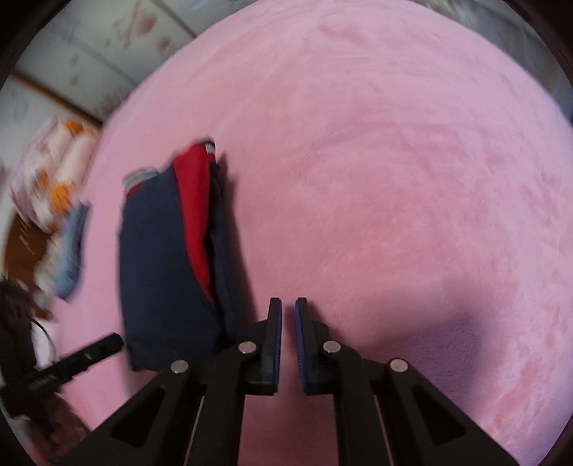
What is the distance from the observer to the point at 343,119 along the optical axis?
0.475 feet

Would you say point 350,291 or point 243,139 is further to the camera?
point 243,139

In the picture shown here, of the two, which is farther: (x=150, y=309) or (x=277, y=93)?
(x=277, y=93)

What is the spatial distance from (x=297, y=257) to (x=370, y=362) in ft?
0.263

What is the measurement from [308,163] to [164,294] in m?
0.138

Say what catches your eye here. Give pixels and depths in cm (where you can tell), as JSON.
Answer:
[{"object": "bear-print quilt", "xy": [53, 168]}, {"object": "garment", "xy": [161, 258], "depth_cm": 14.2}]

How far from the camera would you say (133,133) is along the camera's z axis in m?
0.435

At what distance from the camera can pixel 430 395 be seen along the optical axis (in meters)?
0.047

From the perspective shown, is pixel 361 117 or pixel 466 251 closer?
pixel 466 251

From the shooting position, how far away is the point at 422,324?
3.72 inches

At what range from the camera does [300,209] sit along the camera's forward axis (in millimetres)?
143

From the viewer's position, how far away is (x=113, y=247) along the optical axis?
0.911 feet

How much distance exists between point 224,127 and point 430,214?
220 millimetres

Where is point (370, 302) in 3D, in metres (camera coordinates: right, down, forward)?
(0.045, 0.030, 0.110)

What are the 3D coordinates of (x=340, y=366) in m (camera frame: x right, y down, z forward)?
(0.018, 0.041, 0.065)

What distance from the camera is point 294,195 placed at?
0.148 metres

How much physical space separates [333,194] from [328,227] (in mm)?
22

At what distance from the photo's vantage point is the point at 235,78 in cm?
24.9
